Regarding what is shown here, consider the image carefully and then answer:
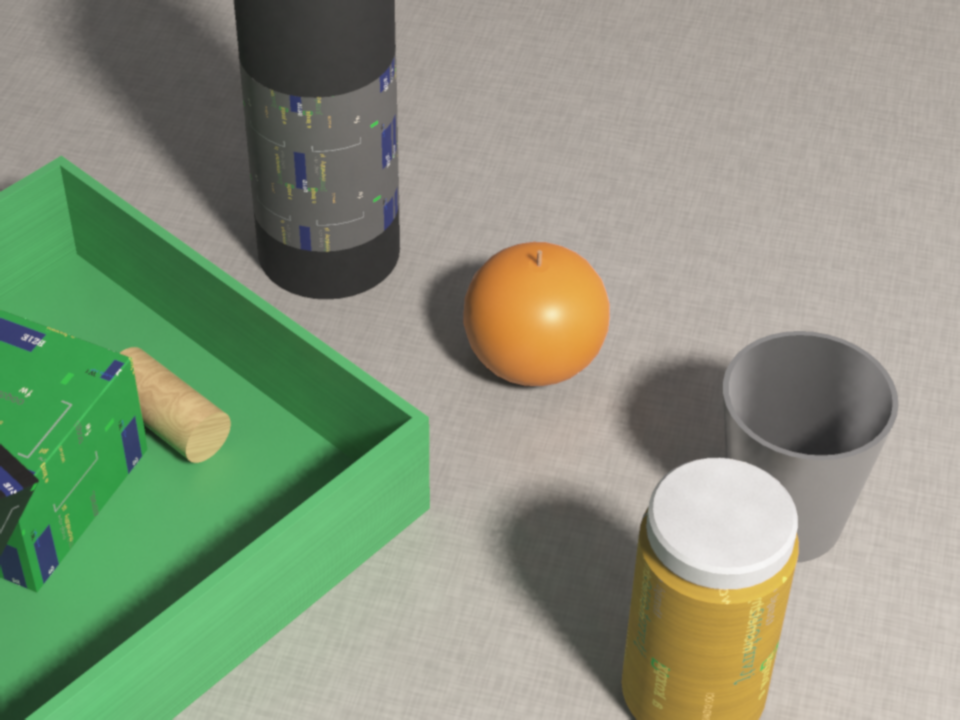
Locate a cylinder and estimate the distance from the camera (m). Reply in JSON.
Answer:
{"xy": [177, 410], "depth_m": 1.053}

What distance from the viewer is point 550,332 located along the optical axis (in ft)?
3.486

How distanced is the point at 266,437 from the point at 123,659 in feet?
0.706

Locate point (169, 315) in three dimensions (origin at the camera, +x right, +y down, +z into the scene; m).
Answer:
(-0.183, -0.026, 1.136)

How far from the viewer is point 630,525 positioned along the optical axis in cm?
104.6

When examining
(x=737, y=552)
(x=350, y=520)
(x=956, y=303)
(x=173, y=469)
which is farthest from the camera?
(x=956, y=303)

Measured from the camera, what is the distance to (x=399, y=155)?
1254 millimetres

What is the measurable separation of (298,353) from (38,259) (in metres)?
0.208

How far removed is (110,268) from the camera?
115.9cm

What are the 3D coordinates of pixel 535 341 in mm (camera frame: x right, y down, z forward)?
(31, -10, 1064)

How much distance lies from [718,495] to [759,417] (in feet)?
0.558

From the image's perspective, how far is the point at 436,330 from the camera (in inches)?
45.09

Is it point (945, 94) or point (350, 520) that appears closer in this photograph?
point (350, 520)

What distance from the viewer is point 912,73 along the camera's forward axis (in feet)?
4.332

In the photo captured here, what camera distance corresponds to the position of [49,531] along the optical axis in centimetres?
99.6

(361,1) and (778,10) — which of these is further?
(778,10)

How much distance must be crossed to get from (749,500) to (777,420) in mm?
177

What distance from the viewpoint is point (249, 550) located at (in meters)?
0.937
